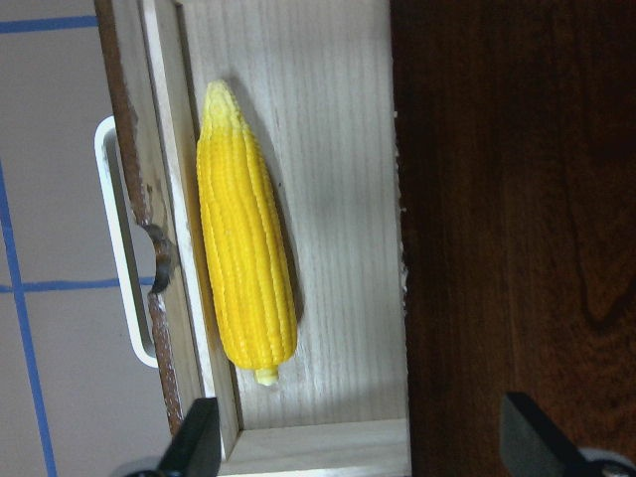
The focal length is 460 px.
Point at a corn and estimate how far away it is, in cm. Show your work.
Pixel: (248, 270)
Edges: (216, 81), (268, 385)
Size in the image = sqrt((268 - 216)**2 + (385 - 81)**2) = 308 px
Actual size ~ 20.1 cm
Distance from the camera = focal length * actual size / size in the image = 460 * 20.1 / 308 = 30.0 cm
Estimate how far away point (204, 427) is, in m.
0.13
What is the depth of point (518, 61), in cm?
21.0
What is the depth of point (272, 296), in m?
0.29
